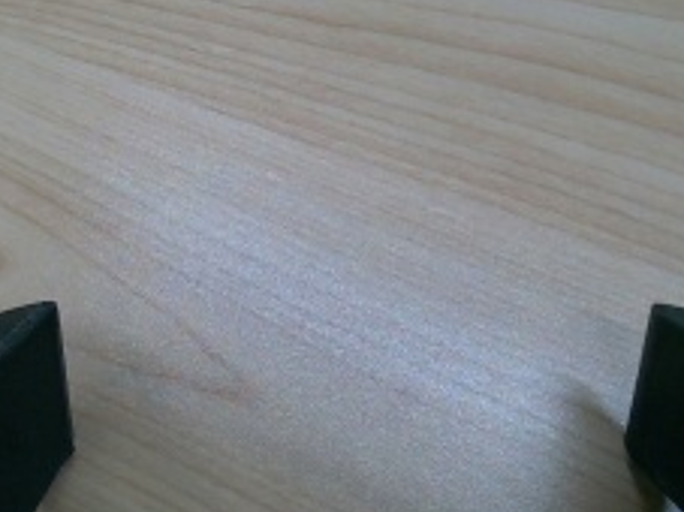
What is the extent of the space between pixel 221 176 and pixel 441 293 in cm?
4.5

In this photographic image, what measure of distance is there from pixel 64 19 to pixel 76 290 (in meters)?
0.068

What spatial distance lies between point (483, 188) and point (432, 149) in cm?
1.2

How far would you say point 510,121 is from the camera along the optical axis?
0.132 m

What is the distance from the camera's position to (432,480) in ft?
0.312

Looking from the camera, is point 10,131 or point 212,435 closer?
point 212,435

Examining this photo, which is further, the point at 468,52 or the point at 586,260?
the point at 468,52

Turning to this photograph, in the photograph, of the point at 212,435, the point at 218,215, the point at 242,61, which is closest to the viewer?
the point at 212,435

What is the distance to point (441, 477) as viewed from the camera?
9.5cm

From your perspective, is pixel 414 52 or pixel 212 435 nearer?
pixel 212 435

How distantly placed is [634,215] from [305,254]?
6.0 cm

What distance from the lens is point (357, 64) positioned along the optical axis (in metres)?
0.138

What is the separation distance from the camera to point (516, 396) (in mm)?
103

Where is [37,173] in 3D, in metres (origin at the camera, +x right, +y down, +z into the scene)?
(-0.057, -0.016, 0.119)

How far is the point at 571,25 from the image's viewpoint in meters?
0.148

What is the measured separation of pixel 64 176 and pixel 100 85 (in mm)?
23

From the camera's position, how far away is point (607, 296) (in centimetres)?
11.3

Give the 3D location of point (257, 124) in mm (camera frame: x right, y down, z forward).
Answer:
(-17, -25, 128)

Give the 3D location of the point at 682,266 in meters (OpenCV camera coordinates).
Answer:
(0.058, 0.002, 0.117)

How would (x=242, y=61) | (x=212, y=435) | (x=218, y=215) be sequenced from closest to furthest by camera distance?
(x=212, y=435) → (x=218, y=215) → (x=242, y=61)

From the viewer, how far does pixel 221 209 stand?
11.7cm

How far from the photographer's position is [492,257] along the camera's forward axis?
0.380ft

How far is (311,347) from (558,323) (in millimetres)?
41
